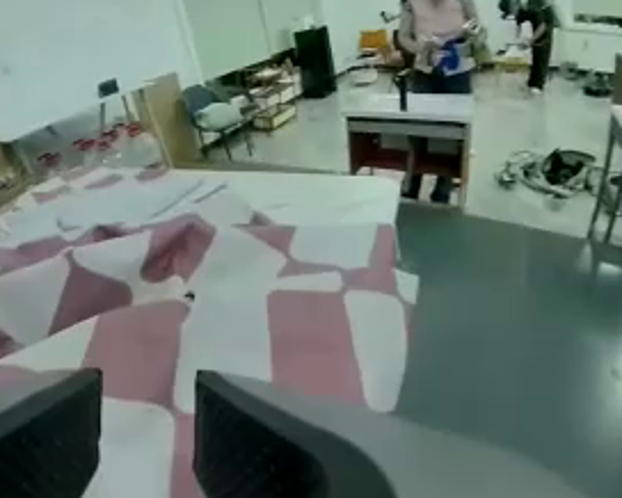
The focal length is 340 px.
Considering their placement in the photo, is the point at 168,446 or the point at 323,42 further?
the point at 323,42

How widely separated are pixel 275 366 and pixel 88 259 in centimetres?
17.5

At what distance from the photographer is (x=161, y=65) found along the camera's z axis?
2817 mm

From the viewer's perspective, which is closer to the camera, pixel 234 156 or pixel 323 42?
pixel 234 156

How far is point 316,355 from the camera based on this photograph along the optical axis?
24.8 cm

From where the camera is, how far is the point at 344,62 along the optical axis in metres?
5.865

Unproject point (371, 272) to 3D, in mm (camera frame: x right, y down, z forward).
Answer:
(51, 20, 313)

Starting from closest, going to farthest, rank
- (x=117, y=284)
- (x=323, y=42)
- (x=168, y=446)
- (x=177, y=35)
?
(x=168, y=446) < (x=117, y=284) < (x=177, y=35) < (x=323, y=42)

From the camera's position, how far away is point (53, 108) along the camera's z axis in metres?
1.982

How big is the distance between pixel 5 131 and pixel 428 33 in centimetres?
282.4

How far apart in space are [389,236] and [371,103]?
1616 mm

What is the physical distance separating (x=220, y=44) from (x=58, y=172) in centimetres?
282.3

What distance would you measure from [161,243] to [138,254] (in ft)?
0.079

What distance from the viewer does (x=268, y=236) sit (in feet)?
1.103

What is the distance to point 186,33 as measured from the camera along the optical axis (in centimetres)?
296.5

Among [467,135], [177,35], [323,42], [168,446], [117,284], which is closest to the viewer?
[168,446]

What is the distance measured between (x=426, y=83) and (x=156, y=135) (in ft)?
5.840

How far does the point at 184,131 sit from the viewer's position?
3168mm

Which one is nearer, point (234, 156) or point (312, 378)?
point (312, 378)

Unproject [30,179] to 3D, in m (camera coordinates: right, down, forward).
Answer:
(-1.584, -0.387, 1.512)

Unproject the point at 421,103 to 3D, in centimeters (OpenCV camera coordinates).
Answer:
(58.4, -68.8, 173.2)

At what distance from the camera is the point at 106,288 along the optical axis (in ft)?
0.840

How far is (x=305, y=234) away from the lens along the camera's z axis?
1.129 feet
